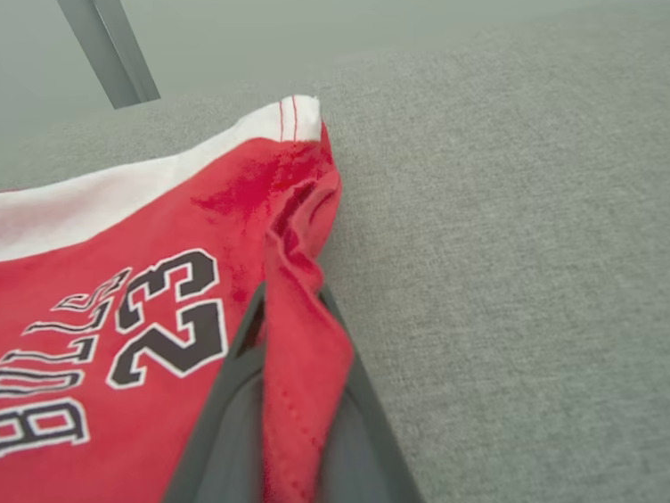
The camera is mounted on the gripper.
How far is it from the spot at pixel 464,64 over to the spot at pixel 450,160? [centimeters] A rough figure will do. Somewhere around 9 centimeters.
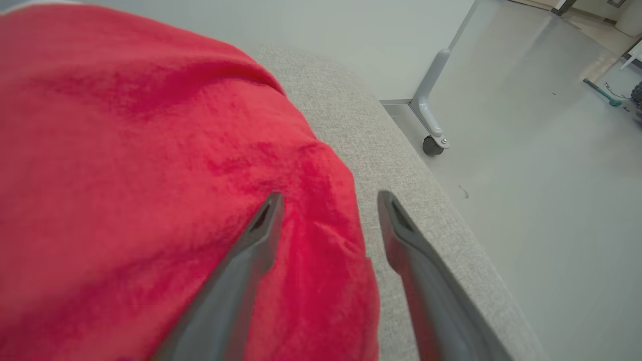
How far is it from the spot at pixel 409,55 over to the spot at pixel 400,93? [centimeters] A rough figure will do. Somewhere around 11 centimeters.
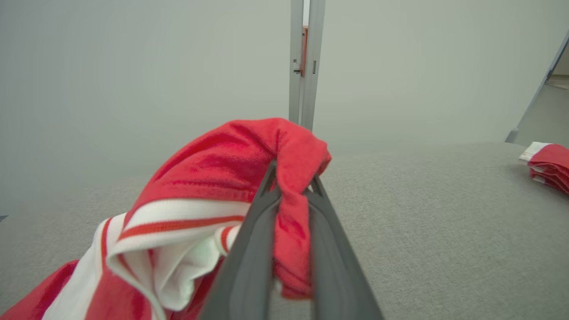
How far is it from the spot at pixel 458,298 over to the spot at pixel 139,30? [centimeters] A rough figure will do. Somewhere around 71 centimeters.
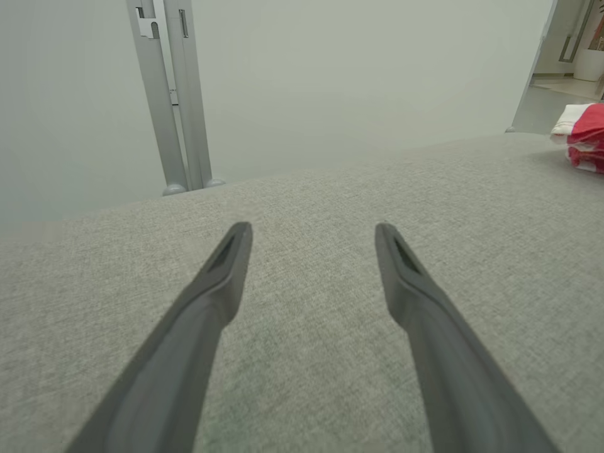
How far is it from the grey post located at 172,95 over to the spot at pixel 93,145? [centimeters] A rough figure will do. Somewhere around 14 centimeters.
